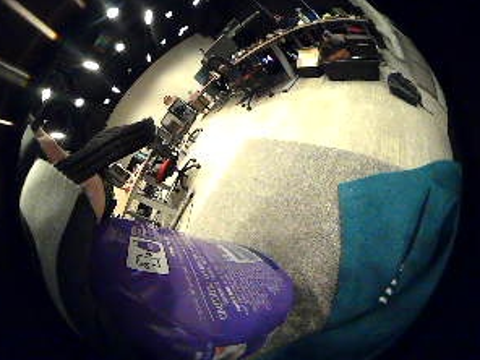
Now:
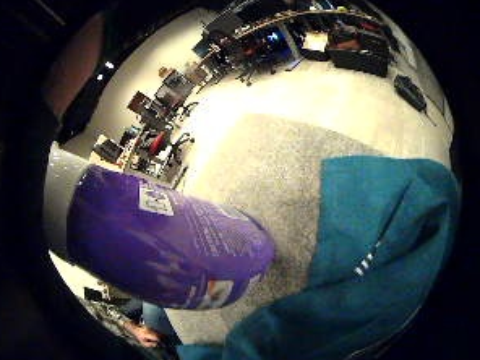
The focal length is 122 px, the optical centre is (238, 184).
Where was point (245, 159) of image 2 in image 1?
[253, 189]
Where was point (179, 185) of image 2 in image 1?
[185, 213]
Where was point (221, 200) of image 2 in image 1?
[230, 235]
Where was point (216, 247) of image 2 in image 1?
[223, 307]
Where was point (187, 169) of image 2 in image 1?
[193, 195]
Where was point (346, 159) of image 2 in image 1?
[363, 182]
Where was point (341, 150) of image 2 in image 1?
[356, 170]
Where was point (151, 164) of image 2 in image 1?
[158, 190]
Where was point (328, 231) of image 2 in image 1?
[350, 265]
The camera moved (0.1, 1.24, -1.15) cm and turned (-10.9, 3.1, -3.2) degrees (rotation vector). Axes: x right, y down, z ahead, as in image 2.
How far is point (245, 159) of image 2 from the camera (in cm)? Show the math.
Match in image 1: (253, 189)
Lens distortion: small
Corrected for the turn = (253, 189) rotated by (10.9, -3.1, 3.2) degrees = (247, 166)
Parallax in y = 166 - 159 = 7 px, too small to triangulate
Depth by eye ≈ 18.0 cm
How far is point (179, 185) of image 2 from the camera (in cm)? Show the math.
Match in image 1: (185, 213)
Lens distortion: small
Corrected for the turn = (185, 213) rotated by (10.9, -3.1, 3.2) degrees = (177, 187)
Parallax in x = 177 - 179 = -2 px, too small to triangulate
Depth by eye ≈ 162.2 cm
